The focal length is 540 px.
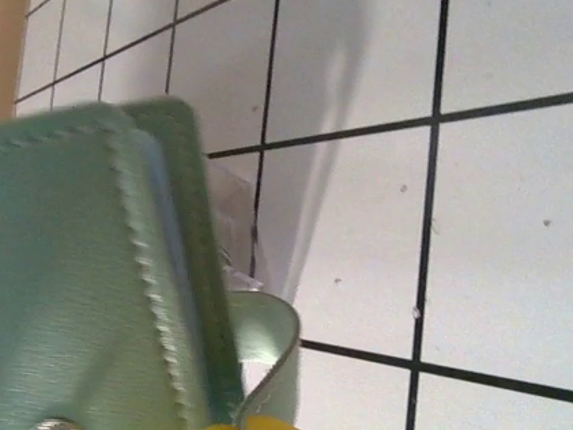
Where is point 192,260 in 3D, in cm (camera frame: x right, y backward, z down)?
(-1.6, -8.8, 0.8)

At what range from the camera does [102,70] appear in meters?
0.444

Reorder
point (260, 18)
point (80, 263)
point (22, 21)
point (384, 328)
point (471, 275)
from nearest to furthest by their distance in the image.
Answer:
1. point (80, 263)
2. point (471, 275)
3. point (384, 328)
4. point (260, 18)
5. point (22, 21)

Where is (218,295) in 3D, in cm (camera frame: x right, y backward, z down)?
(-1.2, -9.1, 1.4)

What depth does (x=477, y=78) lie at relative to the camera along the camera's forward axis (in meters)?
0.222

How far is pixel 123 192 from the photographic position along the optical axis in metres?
0.073

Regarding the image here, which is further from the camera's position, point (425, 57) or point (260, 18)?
point (260, 18)

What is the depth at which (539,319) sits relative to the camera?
190 mm

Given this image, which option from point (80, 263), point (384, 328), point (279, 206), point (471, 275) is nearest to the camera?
point (80, 263)

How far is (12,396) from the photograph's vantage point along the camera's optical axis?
0.259ft

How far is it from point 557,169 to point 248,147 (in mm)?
160

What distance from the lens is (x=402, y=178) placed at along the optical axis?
23.6 centimetres

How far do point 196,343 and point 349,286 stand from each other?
0.165 meters

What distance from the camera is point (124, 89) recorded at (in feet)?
1.355

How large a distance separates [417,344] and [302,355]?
0.059 meters

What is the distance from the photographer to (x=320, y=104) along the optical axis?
0.274 metres

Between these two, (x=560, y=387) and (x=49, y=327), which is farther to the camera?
(x=560, y=387)

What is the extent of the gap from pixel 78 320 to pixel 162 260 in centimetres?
1.6

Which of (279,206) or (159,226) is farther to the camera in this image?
(279,206)

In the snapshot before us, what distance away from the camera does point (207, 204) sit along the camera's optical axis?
8.8cm

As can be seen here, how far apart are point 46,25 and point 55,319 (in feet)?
1.838

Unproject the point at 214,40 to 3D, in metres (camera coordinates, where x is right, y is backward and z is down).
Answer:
(-0.046, -0.342, -0.109)

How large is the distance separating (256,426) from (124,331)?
26 mm
